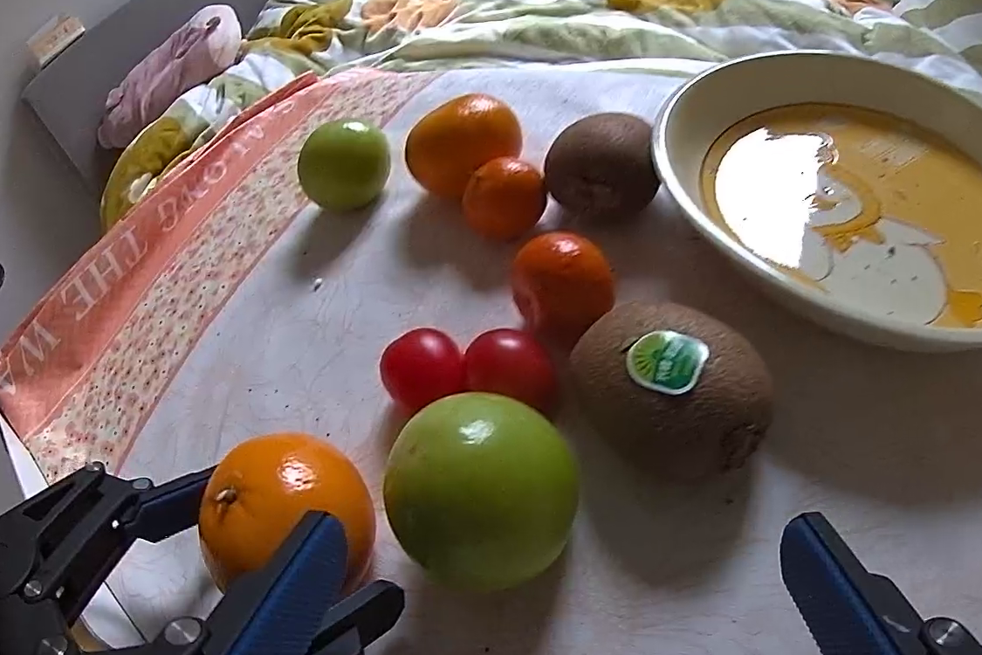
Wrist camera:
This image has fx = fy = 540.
The green apple located at (480, 489) has a width of 2.0 in.
Depth-wise, of the bowl and the green apple located at (480, 489), the nearer is the green apple.
The bowl located at (717, 99) lies at a distance from the green apple located at (480, 489) of about 8.6 in.
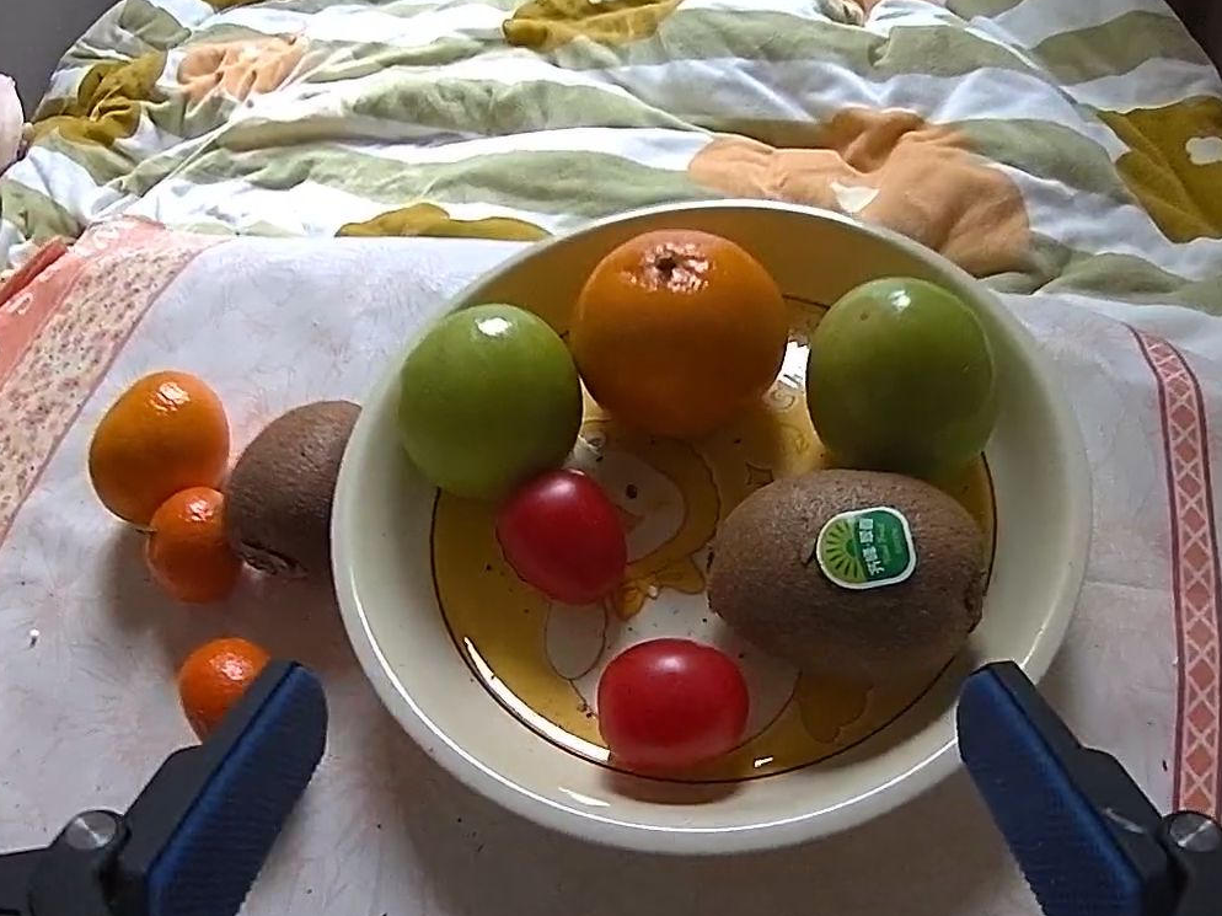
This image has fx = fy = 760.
The round red tomato located at (563, 544) has a width of 1.2 in.
Depth-wise, of the round red tomato located at (563, 544) and the kiwi located at (775, 593), the nearer is the kiwi.
The round red tomato located at (563, 544) lies at a distance from the kiwi located at (775, 593) of about 2.2 in.
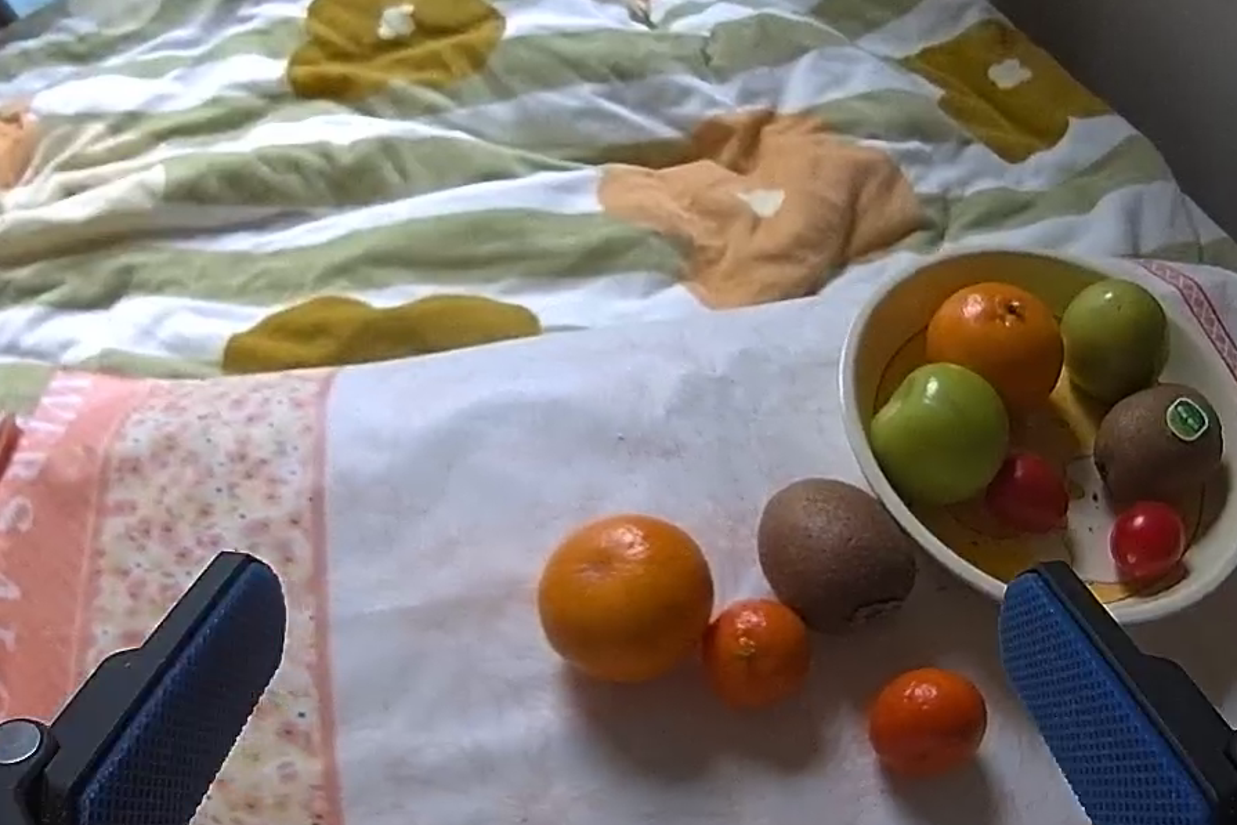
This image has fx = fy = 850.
The kiwi located at (838, 563) has a width of 1.9 in.
